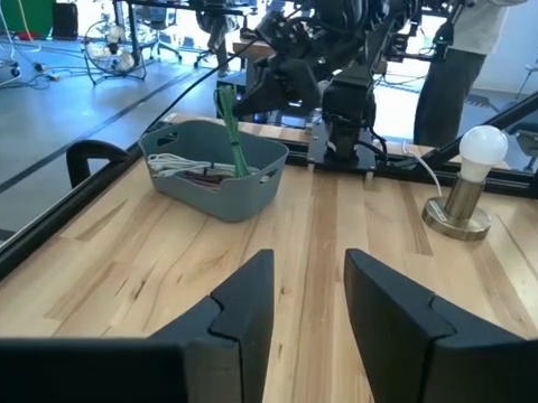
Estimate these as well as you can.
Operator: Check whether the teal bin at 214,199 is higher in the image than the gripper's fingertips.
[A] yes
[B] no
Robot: A
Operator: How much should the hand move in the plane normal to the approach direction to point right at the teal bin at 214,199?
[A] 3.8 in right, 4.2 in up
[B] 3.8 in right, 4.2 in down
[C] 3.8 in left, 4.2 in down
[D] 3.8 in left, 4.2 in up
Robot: C
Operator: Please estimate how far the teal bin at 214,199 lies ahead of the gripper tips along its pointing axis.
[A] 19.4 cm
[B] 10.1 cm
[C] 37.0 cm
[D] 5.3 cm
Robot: C
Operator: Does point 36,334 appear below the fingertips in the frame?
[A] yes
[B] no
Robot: A
